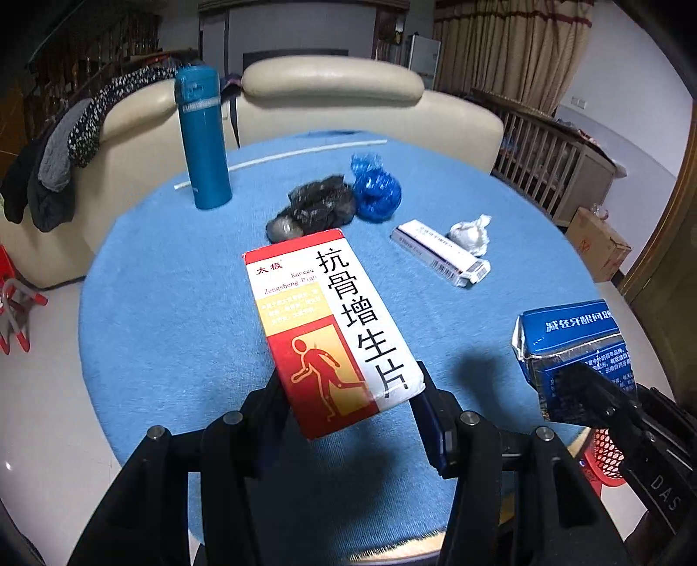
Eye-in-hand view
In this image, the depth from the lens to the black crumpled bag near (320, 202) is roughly 28 centimetres.
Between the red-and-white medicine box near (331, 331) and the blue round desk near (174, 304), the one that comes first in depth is the red-and-white medicine box.
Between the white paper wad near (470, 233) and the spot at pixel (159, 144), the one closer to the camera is the white paper wad near (470, 233).
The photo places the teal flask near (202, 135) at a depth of 28 centimetres.
